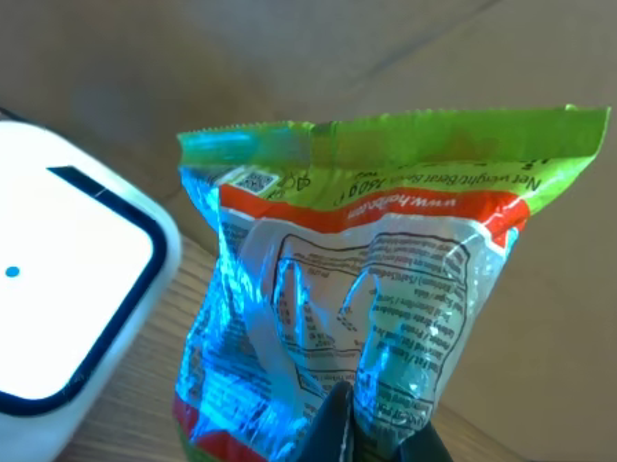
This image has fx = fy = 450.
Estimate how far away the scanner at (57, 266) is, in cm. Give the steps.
Real span: about 12.1 cm
Edges: (57, 135), (57, 455)
Span in pixels = 455 - 135 = 320 px
Distance = focal length * real span / span in pixels = 450 * 12.1 / 320 = 17.0 cm
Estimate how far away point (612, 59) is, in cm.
18.1
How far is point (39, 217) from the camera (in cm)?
16.0
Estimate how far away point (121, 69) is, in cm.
21.1
